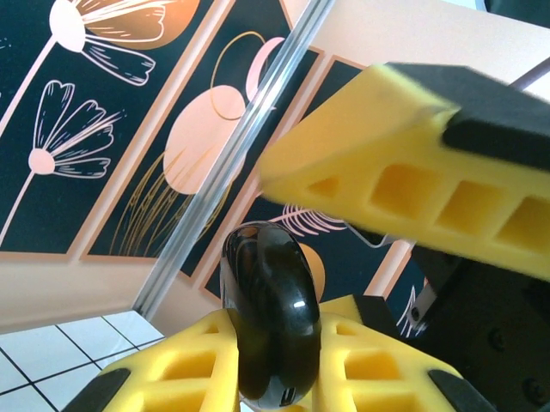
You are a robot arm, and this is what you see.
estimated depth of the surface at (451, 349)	12.2 cm.
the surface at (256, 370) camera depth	7.4 cm.
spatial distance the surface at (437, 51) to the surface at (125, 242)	76.0 cm.
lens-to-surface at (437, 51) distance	72.3 cm.
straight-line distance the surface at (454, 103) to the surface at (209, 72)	63.2 cm.
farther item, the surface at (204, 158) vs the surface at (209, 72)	The surface at (204, 158).
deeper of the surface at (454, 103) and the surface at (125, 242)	The surface at (125, 242).
